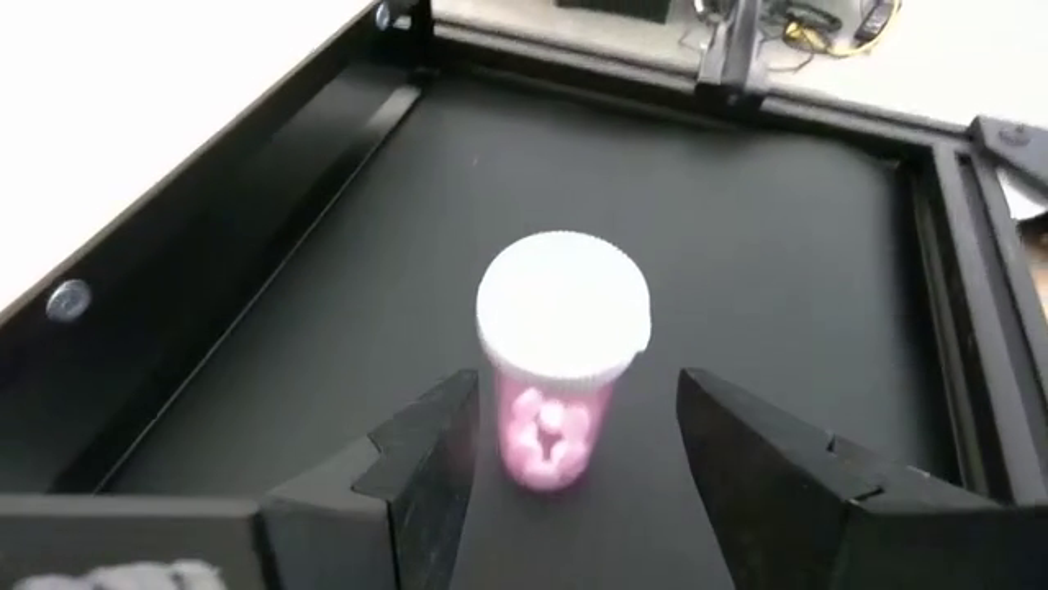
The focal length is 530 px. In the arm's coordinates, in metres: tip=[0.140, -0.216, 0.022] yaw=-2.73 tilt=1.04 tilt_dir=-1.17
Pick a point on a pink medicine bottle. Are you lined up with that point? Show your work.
Pink medicine bottle: pixel (560, 381)
Going straight down, the gripper lands at: (577, 387)
Gap right in the picture ≈ -0.006 m
Gap up in the picture ≈ -0.013 m
Picture right, in the arm's axes = (cos(yaw), sin(yaw)) = (cos(-2.73), sin(-2.73)) = (-0.916, -0.400)
Picture up, in the arm's axes = (-sin(yaw), cos(yaw)) = (0.400, -0.916)
Move = gap right × picture right + gap up × picture up = -0.006 × (-0.916, -0.400) + (-0.013) × (0.400, -0.916) = (0.000, 0.014) m
Goal = tip + move = (0.140, -0.216) + (0.000, 0.014) = (0.140, -0.202) m
Length of the move = √(0.000² + 0.014²) = 0.014 m
Lined up (within 0.02 m)? 0.014 < 0.02, so yes
